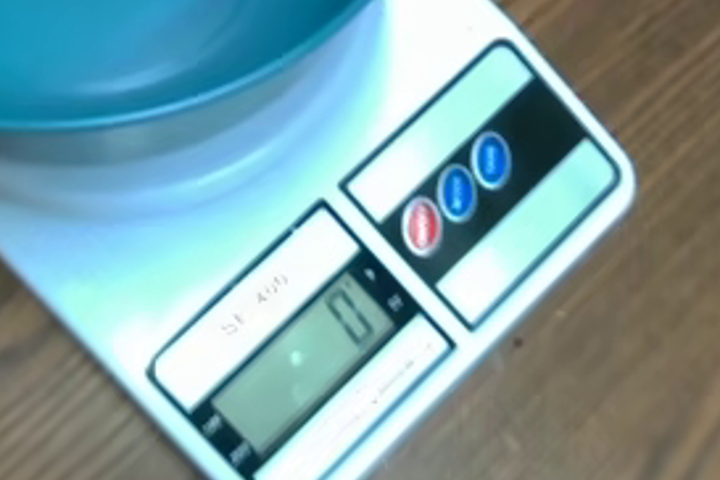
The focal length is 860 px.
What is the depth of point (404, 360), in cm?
23.6
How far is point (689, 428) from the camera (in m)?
0.257
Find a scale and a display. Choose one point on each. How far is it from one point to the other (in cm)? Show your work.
Scale: at (291, 267), depth ≈ 23.3 cm
Display: at (301, 365), depth ≈ 23.2 cm
Gap across the image ≈ 2.7 cm
Depth gap = 23.3 - 23.2 = 0.1 cm
Straight-line distance = √(gap across the image² + depth gap²) = √(2.7² + 0.1²) = 2.7 cm
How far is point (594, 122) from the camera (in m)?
0.250
